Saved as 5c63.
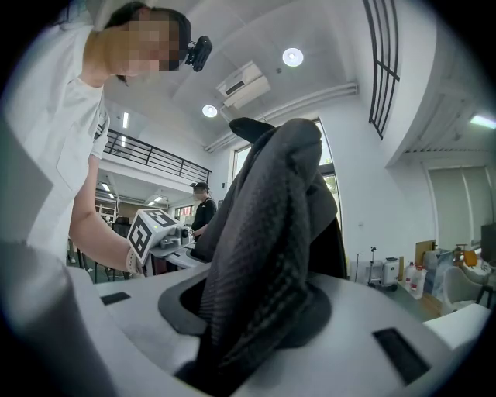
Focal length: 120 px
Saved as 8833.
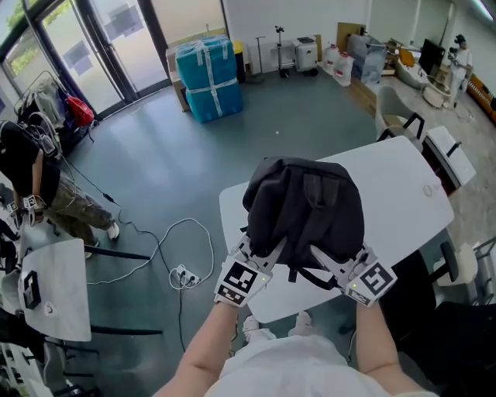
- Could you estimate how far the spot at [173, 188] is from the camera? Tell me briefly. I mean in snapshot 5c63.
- Maybe 3.55 m.
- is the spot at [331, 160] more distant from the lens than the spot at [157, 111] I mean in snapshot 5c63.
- No
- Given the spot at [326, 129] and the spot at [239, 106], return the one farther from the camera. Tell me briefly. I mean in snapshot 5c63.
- The spot at [239, 106].
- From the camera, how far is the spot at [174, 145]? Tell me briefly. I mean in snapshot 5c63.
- About 3.78 m from the camera.
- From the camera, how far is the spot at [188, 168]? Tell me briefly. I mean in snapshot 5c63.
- 4.22 m or so.
